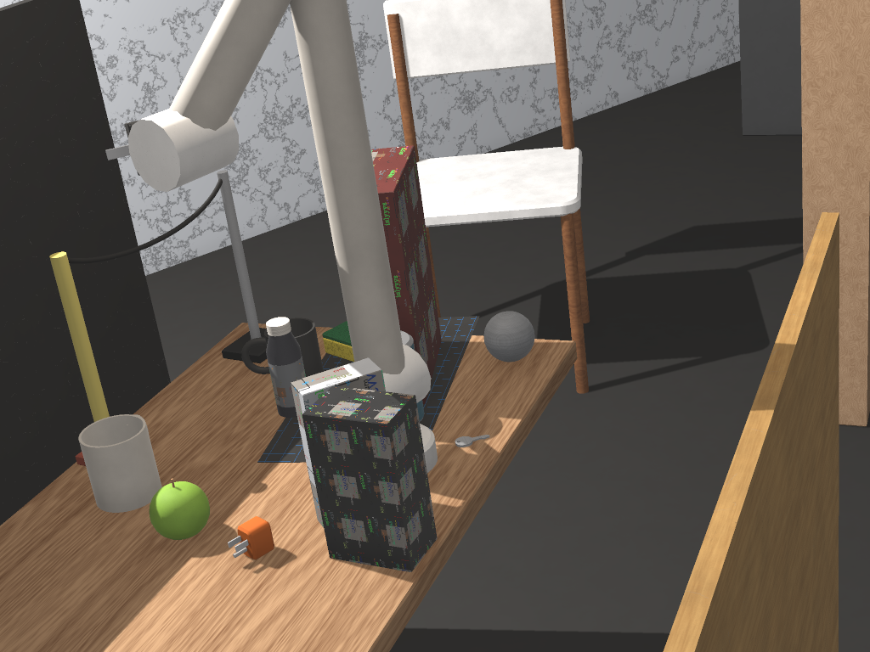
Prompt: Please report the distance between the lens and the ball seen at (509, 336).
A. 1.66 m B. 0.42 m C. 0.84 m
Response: A

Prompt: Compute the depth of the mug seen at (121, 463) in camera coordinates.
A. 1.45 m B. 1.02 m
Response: A

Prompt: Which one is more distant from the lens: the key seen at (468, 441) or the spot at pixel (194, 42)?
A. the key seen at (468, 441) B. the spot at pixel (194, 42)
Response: B

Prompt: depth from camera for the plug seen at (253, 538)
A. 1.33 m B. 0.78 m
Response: A

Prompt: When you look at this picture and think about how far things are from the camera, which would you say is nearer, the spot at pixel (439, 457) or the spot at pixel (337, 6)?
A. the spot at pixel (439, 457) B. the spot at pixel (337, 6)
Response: B

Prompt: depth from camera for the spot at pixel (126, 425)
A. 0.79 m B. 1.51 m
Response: B

